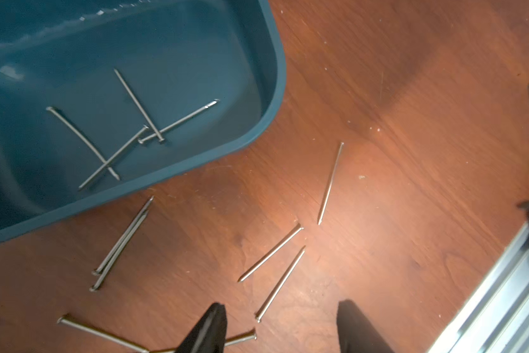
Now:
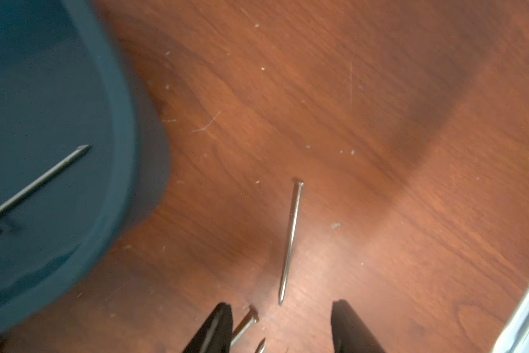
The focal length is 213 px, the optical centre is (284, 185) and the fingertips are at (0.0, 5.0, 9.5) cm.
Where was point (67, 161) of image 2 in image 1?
[205, 107]
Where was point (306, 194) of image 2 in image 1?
[344, 152]
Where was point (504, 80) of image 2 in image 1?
[491, 97]
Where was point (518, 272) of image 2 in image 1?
[495, 238]
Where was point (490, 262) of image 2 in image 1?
[473, 226]
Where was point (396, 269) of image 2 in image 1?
[401, 216]
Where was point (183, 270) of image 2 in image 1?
[259, 188]
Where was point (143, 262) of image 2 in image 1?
[236, 177]
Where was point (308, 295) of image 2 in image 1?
[338, 222]
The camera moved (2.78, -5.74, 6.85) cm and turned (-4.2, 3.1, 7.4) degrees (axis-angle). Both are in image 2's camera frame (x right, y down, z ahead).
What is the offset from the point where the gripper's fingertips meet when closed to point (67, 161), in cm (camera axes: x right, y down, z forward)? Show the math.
Match in image 1: (205, 107)
Lens distortion: small
Without the rotation = (205, 107) rotated by (4.2, -3.1, -7.4) degrees = (178, 99)
Shift in x = 178 − 67 = 111 px
Pixels from centre = 178 − 284 = -106 px
Depth = (focal length × move right − pixels from centre × move ahead) ÷ shift = (213 × 2.78 − (-106) × 6.85) ÷ 111 = (592.14 − (-726.1)) ÷ 111 = 1318.24 ÷ 111 = 11.9 cm
Right of the camera = (x − centre x) × depth ÷ focal length = (67 − 284) × 11.9 ÷ 213 = -12.1 cm
Down from the camera = (y − centre y) × depth ÷ focal length = (161 − 185) × 11.9 ÷ 213 = -1.3 cm
From the fingertips = (right, down, depth) − fingertips = (-12.1, -1.3, 11.9) − (0.0, 5.0, 9.5) = (-12.1, -6.3, 2.4) cm
Between the fingers? no
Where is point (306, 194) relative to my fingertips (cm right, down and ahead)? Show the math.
Match in image 1: (344, 152)
Lens distortion: small
Without the rotation = (344, 152) rotated by (4.2, -3.1, -7.4) degrees = (327, 130)
Shift in y = 130 − 194 = -64 px
Pixels from centre = 130 − 185 = -55 px
Depth = (focal length × move down − pixels from centre × move ahead) ÷ shift = (213 × (-5.74) − (-55) × 6.85) ÷ (-64) = (-1222.62 − (-376.75)) ÷ (-64) = -845.87 ÷ (-64) = 13.2 cm
Right of the camera = (x − centre x) × depth ÷ focal length = (306 − 284) × 13.2 ÷ 213 = 1.4 cm
Down from the camera = (y − centre y) × depth ÷ focal length = (194 − 185) × 13.2 ÷ 213 = 0.6 cm
From the fingertips = (right, down, depth) − fingertips = (1.4, 0.6, 13.2) − (0.0, 5.0, 9.5) = (1.4, -4.4, 3.7) cm
Between the fingers? no
